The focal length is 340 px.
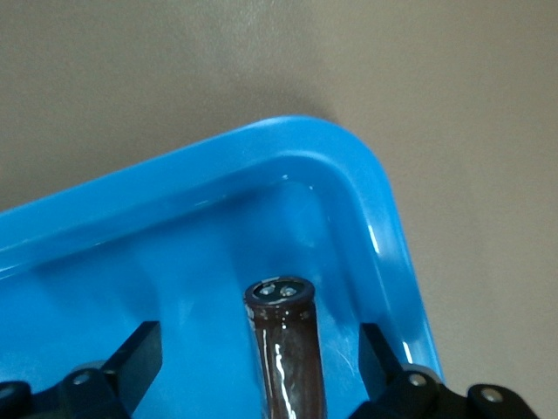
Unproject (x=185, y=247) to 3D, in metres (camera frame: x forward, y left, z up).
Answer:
(0.151, 0.043, -0.015)

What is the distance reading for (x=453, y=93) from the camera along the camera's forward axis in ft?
0.47

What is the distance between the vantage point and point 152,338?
14.1cm

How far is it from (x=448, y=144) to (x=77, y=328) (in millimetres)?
189

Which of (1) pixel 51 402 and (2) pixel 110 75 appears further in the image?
(2) pixel 110 75

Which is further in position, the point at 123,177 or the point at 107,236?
the point at 107,236

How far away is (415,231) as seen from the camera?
0.15m

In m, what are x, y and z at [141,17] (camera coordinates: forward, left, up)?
(0.137, 0.057, 0.080)

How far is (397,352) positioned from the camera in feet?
0.43

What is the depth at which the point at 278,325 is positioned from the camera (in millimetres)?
131

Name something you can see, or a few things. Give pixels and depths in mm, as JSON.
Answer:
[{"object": "dark brown capacitor", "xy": [286, 346], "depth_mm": 133}, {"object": "tray floor", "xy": [175, 262], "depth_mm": 152}]

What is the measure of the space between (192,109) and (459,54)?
11.6 cm

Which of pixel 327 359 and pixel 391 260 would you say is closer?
pixel 391 260

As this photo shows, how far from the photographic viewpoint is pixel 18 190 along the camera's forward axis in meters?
0.15

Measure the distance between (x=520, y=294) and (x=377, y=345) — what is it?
0.09 metres

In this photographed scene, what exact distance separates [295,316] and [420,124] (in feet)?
0.32

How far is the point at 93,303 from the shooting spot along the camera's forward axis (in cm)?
15.5

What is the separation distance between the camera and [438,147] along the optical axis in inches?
5.82
